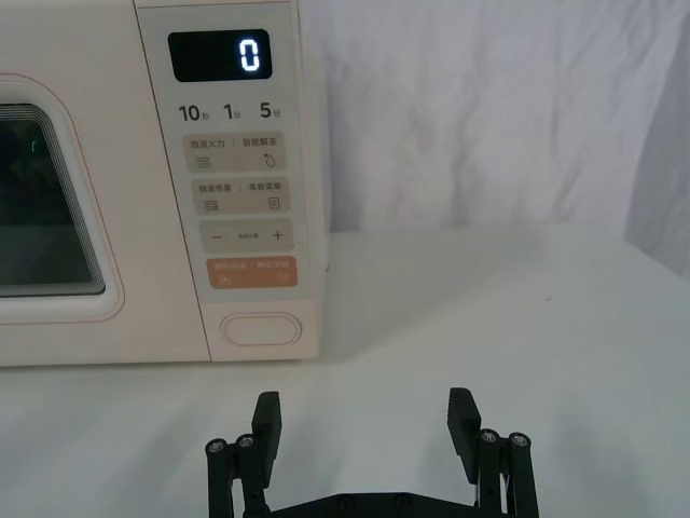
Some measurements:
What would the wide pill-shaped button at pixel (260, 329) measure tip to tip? ~55 mm.
